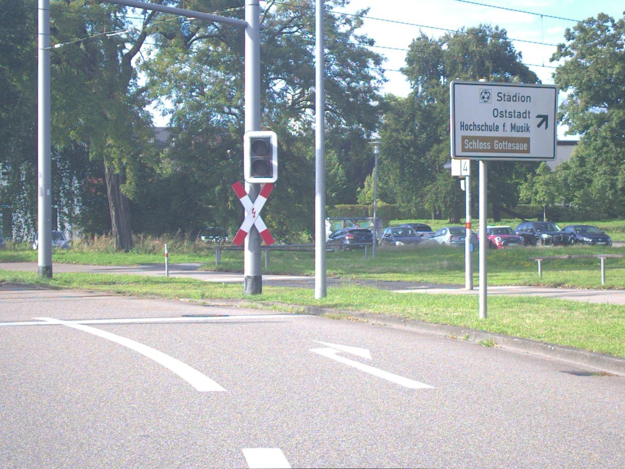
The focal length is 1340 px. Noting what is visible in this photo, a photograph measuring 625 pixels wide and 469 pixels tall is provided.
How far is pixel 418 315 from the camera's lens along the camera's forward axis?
1985 centimetres

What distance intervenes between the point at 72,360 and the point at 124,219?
42.5m

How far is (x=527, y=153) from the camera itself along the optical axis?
19306 millimetres

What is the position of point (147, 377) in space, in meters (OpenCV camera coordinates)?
(-1.57, 1.35, 12.80)

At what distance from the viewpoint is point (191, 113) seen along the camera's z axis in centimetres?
5214

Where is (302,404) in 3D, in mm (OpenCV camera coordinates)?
(-87, 1391, 11061)

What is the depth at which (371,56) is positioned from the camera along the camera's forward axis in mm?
53587

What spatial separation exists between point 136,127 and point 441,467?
36.7m

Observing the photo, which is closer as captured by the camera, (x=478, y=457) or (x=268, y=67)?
(x=478, y=457)

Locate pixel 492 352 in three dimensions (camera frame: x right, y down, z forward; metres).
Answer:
(2.14, 1.38, 15.84)

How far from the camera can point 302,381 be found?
1267cm

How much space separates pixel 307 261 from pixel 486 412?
103 feet

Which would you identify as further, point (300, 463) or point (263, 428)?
point (263, 428)

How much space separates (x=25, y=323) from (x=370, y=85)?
36459mm

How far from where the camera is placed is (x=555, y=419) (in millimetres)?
10327

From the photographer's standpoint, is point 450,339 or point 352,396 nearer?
point 352,396

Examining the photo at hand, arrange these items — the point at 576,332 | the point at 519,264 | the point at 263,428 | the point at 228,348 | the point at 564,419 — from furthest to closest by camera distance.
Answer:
the point at 519,264, the point at 576,332, the point at 228,348, the point at 564,419, the point at 263,428

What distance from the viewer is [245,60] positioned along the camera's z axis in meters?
48.8

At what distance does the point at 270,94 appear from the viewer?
50136mm

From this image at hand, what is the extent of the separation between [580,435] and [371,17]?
154 feet

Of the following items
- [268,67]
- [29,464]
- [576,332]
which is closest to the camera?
[29,464]

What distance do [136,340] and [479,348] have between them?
425 cm

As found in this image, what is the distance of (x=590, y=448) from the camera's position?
9.00 meters
